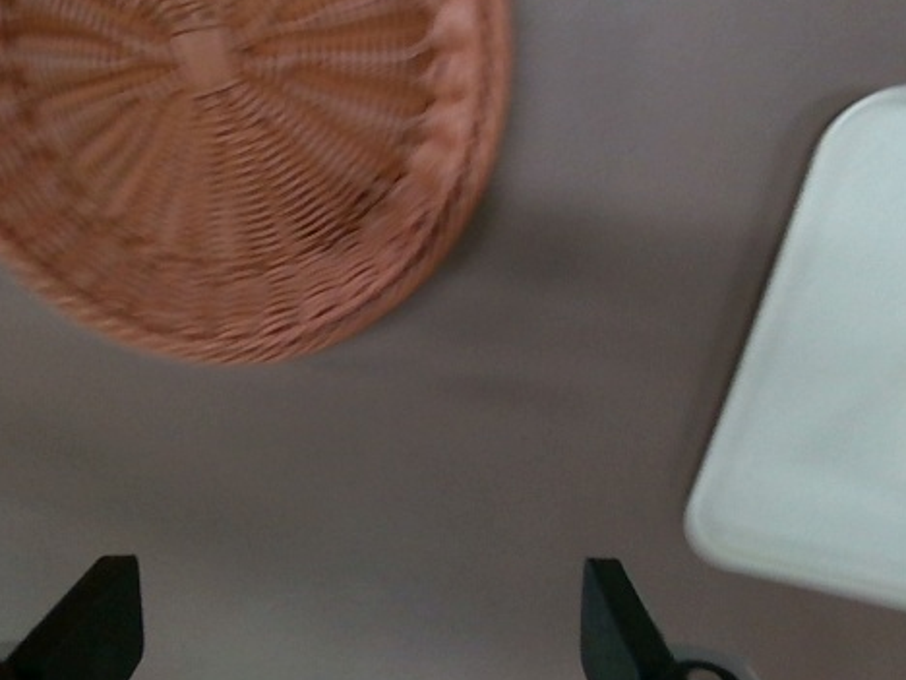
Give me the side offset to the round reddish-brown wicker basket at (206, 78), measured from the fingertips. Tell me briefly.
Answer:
Maybe 0.095 m to the left.
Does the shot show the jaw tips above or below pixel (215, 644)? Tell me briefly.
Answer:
The jaw tips appear above pixel (215, 644) in the shot.
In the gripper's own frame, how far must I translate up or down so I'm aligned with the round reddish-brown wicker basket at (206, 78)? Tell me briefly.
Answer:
Move the gripper 0.139 m up.
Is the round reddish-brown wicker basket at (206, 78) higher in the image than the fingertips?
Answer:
Yes.
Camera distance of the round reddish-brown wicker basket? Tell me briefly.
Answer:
Roughly 0.375 m from the viewpoint.
